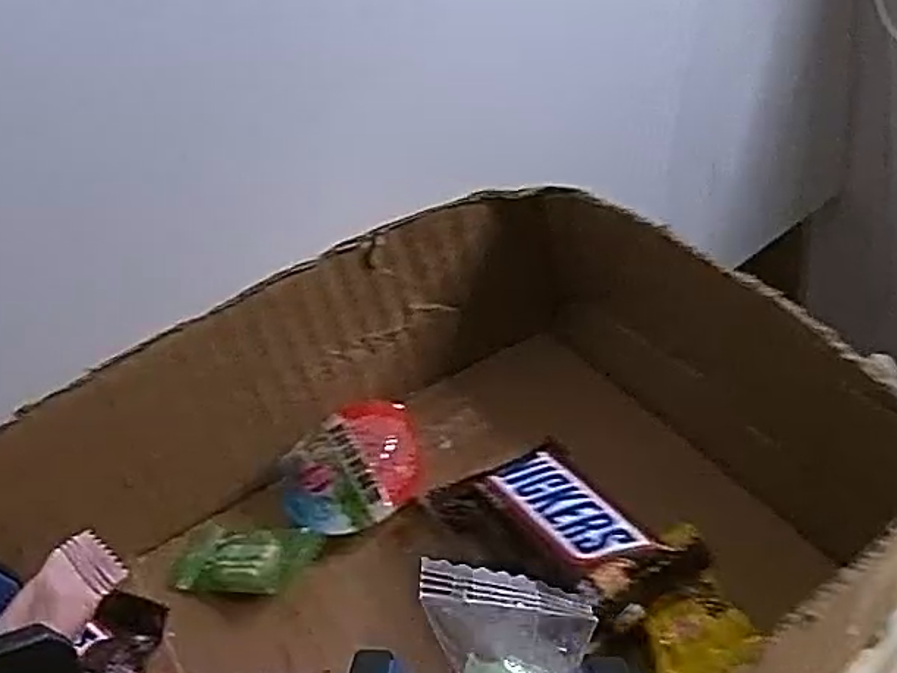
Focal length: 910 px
Q: In this photo, which way must the yellow wrapper seen at (698, 634) travel vertically to reach the shallow cardboard box seen at (765, 347): up or down?
A. down B. up
A: B. up
Q: For grasp planning: is the width of the round red-and-green sweet seen at (356, 466) less than 83 millimeters?
A. No B. Yes
A: B. Yes
Q: In the photo, is the yellow wrapper seen at (698, 634) further right or further left than the round red-and-green sweet seen at (356, 466)?
A. left B. right
A: B. right
Q: Which direction in the image, down or up, should the yellow wrapper seen at (698, 634) be moved toward the round red-and-green sweet seen at (356, 466)?
A. down B. up
A: B. up
